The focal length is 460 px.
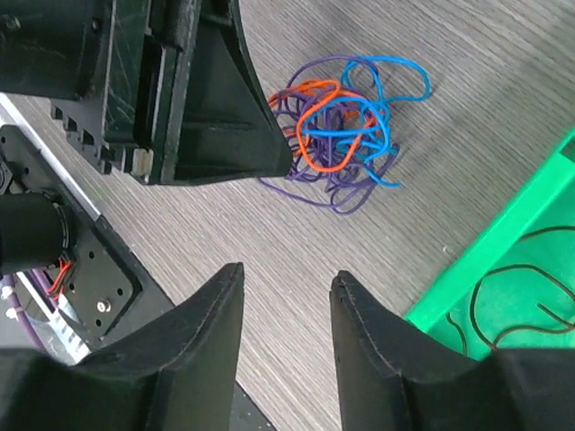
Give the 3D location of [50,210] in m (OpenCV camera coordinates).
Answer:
(-0.189, -0.004, 0.363)

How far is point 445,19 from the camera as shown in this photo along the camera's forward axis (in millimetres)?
235

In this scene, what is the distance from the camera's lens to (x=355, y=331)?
9.0 cm

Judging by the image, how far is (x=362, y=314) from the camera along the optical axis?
0.100 metres

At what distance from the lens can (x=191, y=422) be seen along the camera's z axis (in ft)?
0.232

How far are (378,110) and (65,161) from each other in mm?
274

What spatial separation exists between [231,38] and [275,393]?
236mm

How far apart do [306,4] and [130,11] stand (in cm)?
15.9

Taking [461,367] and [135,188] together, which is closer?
[461,367]

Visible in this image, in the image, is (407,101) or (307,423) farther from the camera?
(307,423)

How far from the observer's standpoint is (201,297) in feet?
0.368

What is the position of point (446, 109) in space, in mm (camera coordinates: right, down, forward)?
(85, -56, 240)

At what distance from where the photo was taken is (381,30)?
0.251 metres

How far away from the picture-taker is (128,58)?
0.141m

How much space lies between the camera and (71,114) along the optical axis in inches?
6.68

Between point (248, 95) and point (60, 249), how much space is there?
0.849ft

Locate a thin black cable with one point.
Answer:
(547, 292)
